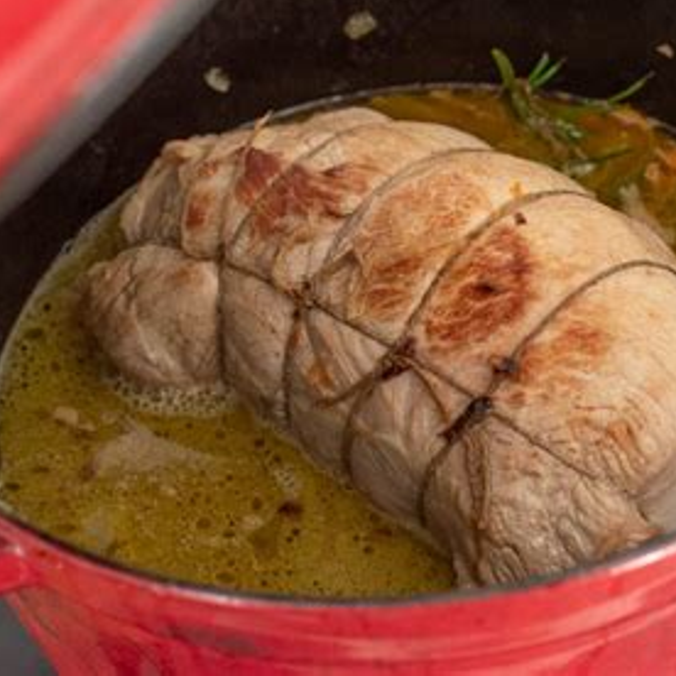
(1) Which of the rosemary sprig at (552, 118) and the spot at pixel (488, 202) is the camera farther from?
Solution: The rosemary sprig at (552, 118) is further.
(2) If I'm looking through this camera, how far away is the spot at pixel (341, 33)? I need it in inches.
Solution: It's roughly 30.3 inches from the lens.
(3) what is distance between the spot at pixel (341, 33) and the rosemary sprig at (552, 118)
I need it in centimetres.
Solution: Somewhere around 7.5 centimetres.
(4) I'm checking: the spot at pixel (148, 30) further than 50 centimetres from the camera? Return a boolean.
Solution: false
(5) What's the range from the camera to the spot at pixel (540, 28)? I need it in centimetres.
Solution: Its depth is about 76.6 centimetres.
